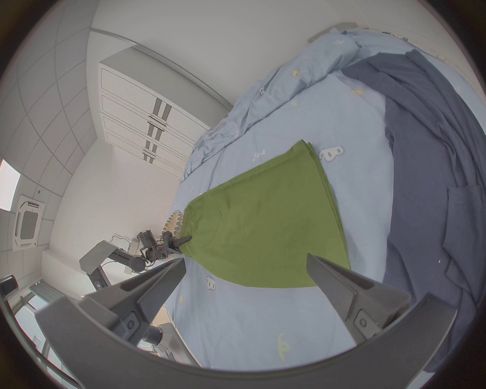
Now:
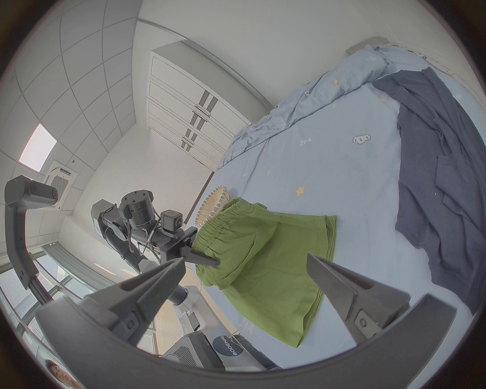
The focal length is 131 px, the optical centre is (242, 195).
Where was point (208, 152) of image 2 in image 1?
[172, 162]
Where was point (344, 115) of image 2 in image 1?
[306, 116]
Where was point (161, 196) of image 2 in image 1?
[132, 214]
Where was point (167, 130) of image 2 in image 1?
[126, 143]
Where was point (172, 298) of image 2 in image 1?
[148, 340]
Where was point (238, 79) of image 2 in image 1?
[193, 81]
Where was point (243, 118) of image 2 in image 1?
[201, 123]
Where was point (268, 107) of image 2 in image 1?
[229, 108]
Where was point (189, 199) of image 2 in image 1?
[162, 213]
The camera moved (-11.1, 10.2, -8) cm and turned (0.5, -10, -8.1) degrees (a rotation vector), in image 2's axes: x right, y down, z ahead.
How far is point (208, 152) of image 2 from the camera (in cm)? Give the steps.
Match in image 1: (172, 162)
Lens distortion: too large to triangulate
Depth by eye ≈ 224.2 cm
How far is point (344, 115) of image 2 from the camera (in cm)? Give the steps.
Match in image 1: (306, 116)
Lens distortion: too large to triangulate
Depth by eye ≈ 35.7 cm
